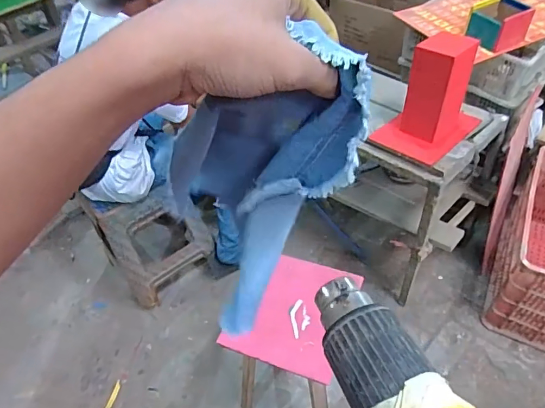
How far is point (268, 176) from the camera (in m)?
0.29
